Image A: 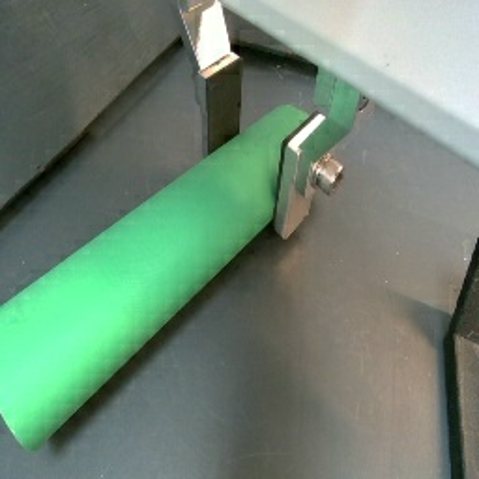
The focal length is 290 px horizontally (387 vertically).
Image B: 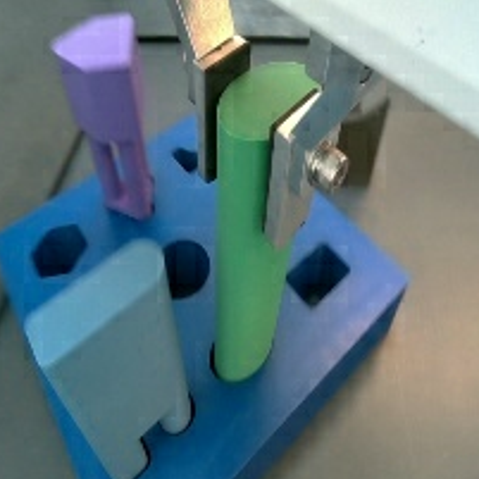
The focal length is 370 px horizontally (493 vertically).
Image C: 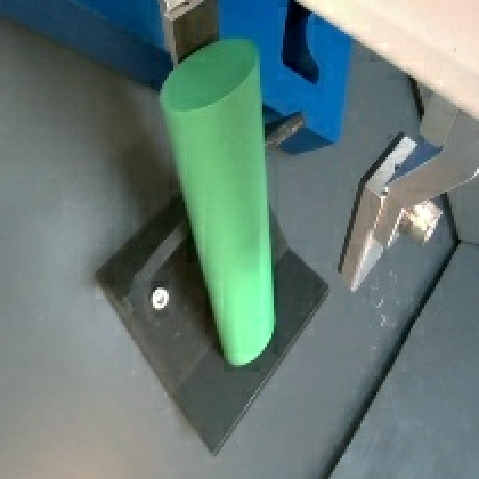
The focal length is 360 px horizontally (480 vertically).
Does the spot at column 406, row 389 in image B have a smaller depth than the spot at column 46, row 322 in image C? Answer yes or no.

No.

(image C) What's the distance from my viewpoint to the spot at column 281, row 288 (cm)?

26.4 centimetres.

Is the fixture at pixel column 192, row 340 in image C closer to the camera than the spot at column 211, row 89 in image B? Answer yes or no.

No.

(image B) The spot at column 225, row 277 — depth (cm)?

17.9 centimetres.

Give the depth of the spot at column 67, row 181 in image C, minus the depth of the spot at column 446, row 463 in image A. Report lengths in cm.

10.7 centimetres.

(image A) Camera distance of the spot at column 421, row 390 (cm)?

11.1 centimetres.

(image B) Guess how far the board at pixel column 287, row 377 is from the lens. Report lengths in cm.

22.9 centimetres.

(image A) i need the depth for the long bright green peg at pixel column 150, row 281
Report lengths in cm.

11.3 centimetres.

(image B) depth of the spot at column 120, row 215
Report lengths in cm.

30.3 centimetres.

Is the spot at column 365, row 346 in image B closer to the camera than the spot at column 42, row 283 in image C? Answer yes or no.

No.

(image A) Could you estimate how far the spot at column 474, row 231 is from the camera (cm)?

15.3 centimetres.

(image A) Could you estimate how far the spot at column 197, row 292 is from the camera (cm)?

13.0 centimetres.

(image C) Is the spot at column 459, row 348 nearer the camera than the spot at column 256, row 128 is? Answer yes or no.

No.

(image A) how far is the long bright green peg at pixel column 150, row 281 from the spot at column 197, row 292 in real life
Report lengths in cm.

2.4 centimetres.

